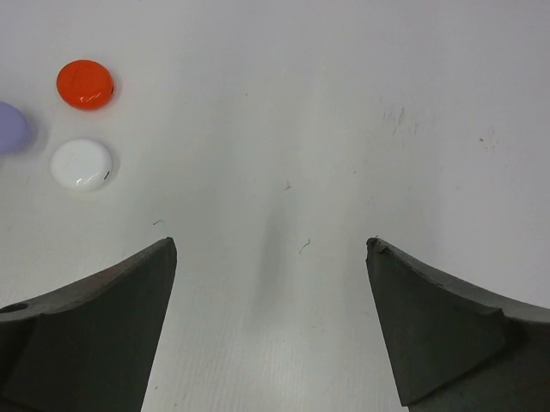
Any idea how far the surface at 79,168 is from the surface at 259,379 (metres)?
0.235m
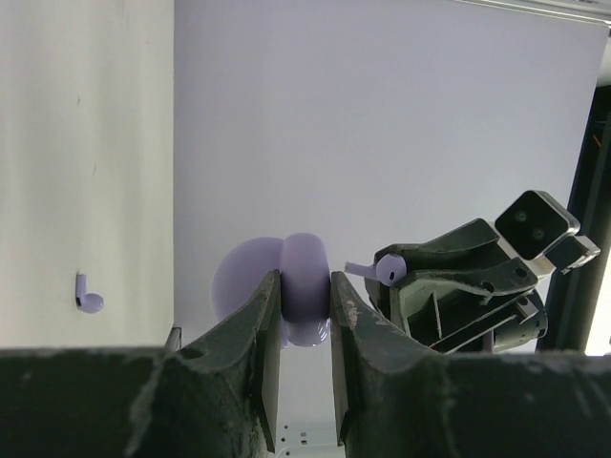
Any idea how far the surface at 535,266 is from the surface at 341,239 (metres)?
0.549m
